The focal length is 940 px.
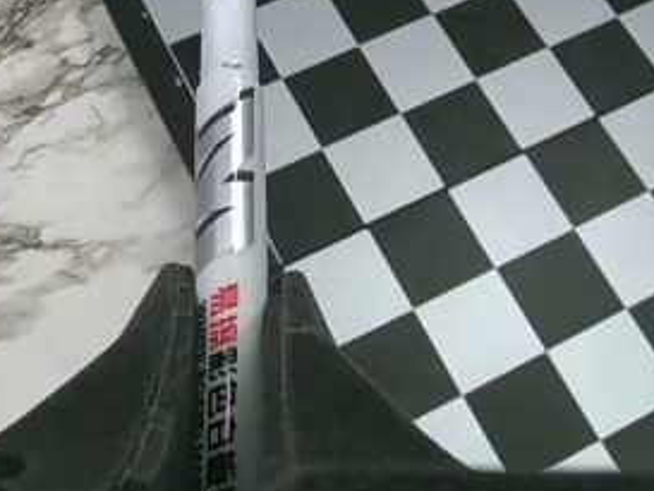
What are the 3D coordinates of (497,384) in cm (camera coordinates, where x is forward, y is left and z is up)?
(34.4, -6.0, -4.9)

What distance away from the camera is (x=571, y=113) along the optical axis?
1.254 feet

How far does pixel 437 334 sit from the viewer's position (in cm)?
34.8

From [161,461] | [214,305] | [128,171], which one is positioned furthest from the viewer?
[128,171]

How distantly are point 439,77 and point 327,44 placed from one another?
0.159 ft

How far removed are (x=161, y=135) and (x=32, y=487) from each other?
336mm

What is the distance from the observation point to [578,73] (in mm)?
389

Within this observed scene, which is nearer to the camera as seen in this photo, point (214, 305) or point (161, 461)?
point (161, 461)

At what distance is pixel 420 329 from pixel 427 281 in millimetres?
19

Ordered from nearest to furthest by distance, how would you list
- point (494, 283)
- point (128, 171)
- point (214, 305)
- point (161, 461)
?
1. point (161, 461)
2. point (214, 305)
3. point (494, 283)
4. point (128, 171)

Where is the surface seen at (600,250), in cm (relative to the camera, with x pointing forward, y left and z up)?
(36.3, -10.3, -0.1)

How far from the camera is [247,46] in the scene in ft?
0.444

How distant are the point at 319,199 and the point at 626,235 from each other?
118mm

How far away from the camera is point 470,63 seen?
0.388 metres

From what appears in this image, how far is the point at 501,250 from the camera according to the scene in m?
0.361

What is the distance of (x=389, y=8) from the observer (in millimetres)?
395

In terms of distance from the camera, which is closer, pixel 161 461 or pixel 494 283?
pixel 161 461

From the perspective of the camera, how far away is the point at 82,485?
67 millimetres

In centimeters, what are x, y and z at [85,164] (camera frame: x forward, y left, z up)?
(38.5, 10.1, 3.4)

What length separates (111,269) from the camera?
0.371 m

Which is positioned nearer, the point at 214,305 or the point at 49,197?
the point at 214,305

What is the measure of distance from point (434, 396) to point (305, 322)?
0.235 meters
